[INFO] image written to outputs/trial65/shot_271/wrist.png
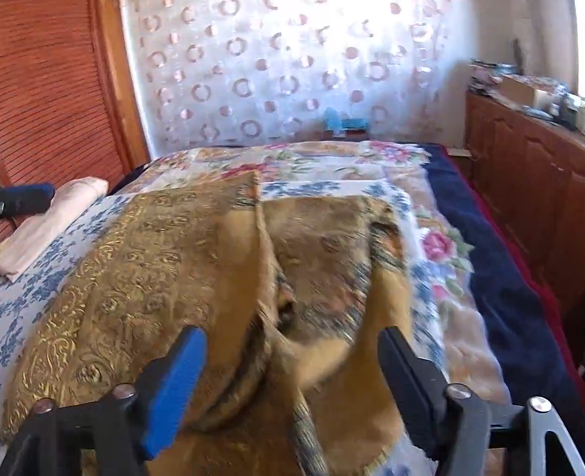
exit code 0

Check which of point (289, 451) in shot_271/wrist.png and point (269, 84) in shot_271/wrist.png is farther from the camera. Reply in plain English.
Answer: Point (269, 84) in shot_271/wrist.png is farther.
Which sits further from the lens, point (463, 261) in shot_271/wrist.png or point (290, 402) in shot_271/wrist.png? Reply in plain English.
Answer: Point (463, 261) in shot_271/wrist.png is deeper.
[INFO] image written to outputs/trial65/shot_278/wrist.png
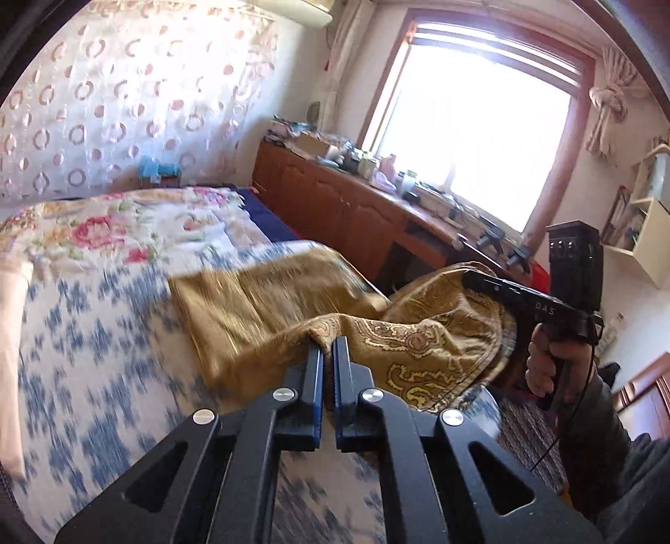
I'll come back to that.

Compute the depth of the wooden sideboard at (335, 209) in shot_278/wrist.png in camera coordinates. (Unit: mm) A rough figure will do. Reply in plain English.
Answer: Estimated at 1552 mm.
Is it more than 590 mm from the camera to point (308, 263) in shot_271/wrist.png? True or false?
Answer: false
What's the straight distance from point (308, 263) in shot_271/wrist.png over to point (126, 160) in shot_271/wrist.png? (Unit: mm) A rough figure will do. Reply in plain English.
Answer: Somewhere around 1427 mm.
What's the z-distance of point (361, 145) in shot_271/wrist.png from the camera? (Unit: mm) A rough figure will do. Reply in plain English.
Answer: It's roughly 1331 mm from the lens.
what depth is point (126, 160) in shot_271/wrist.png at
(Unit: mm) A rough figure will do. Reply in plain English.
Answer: 1324 mm from the camera.
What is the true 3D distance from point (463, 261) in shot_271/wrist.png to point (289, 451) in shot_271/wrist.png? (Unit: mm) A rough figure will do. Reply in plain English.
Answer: They're about 664 mm apart.
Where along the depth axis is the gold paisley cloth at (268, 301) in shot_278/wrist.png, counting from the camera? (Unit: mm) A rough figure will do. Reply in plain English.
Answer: 323 mm from the camera.
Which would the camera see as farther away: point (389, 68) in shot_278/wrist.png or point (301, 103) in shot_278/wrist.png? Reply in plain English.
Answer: Point (301, 103) in shot_278/wrist.png is more distant.
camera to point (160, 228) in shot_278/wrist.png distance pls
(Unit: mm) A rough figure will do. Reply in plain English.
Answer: It's 831 mm away.
